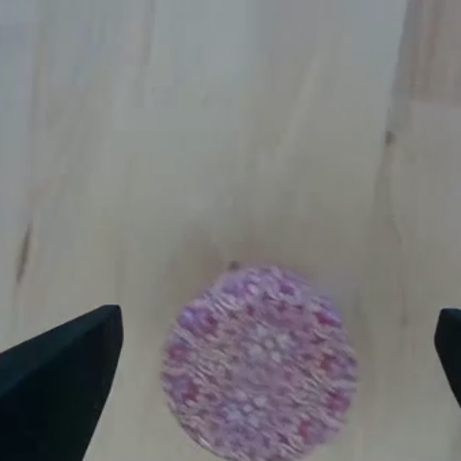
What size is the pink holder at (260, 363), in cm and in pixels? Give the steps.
True size ≈ 6.0 cm
Edge pixels: (197, 296), (322, 443)
Size in pixels = √((322 − 197)² + (443 − 296)²) = 193 px
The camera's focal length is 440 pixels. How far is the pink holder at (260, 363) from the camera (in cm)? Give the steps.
Depth = focal length × true size ÷ size in pixels = 440 × 6.0 ÷ 193 = 13.7 cm
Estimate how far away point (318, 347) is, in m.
0.13
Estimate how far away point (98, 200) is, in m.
0.18
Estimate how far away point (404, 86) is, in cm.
16.2
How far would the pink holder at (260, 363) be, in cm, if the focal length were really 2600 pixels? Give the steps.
Depth = focal length × true size ÷ size in pixels = 2600 × 6.0 ÷ 193 = 80.8 cm
